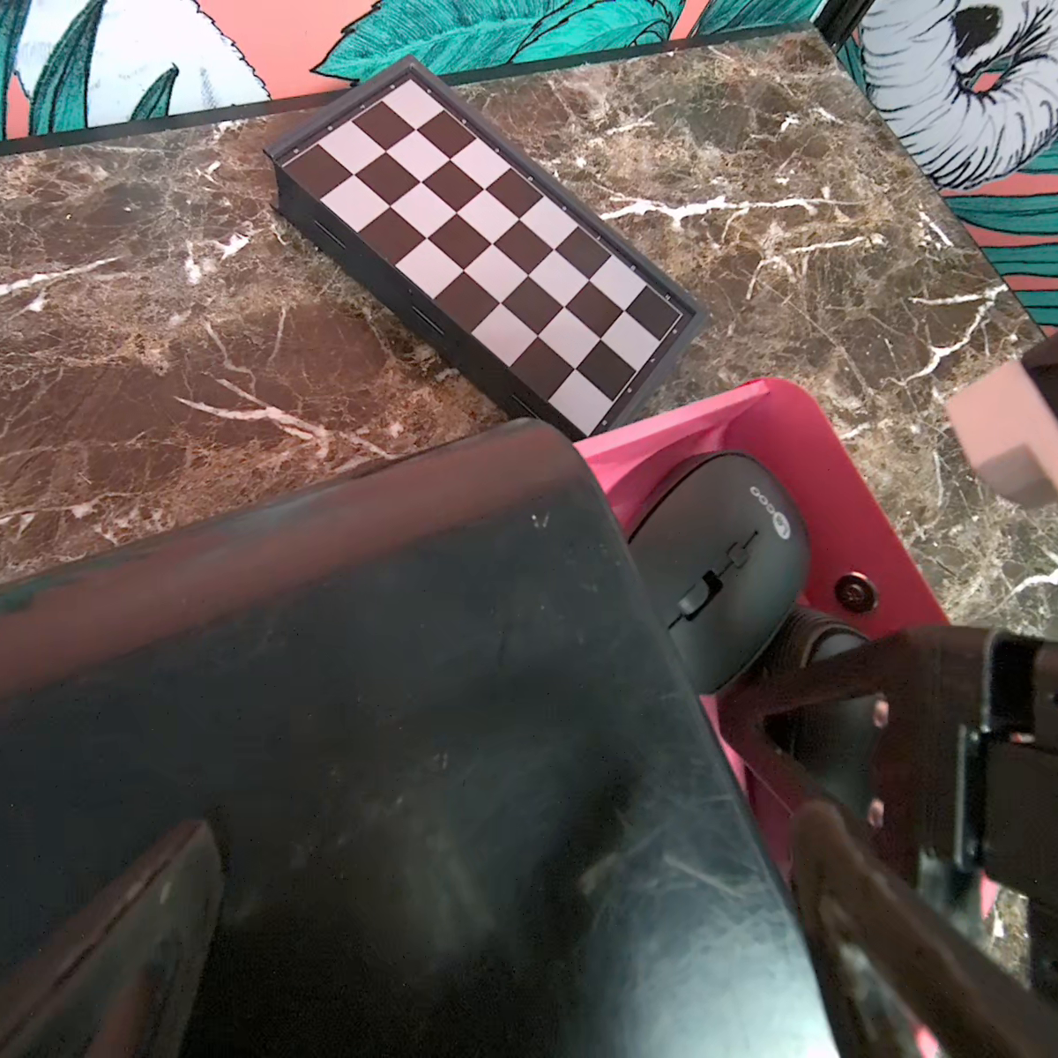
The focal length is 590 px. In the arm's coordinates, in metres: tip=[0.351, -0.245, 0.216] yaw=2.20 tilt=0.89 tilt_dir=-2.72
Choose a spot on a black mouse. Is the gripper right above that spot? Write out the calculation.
Black mouse: at (718, 541)
Going straight down, the gripper lands at: (481, 840)
Error right in the image ≈ 0.086 m
Error up in the image ≈ 0.076 m
Image right, in the arm's axes = (cos(yaw), sin(yaw)) = (cos(2.20), sin(2.20)) = (-0.589, 0.808)
Image up, in the arm's axes = (-sin(yaw), cos(yaw)) = (-0.808, -0.589)
Move = error right * image right + error up * image up = 0.086 * (-0.589, 0.808) + 0.076 * (-0.808, -0.589) = (-0.112, 0.025) m
Target = tip + move = (0.351, -0.245) + (-0.112, 0.025) = (0.239, -0.220) m
Length of the move = sqrt((-0.112)^2 + 0.025^2) = 0.115 m
Lined up (within 0.02 m)? 0.115 >= 0.02, so no
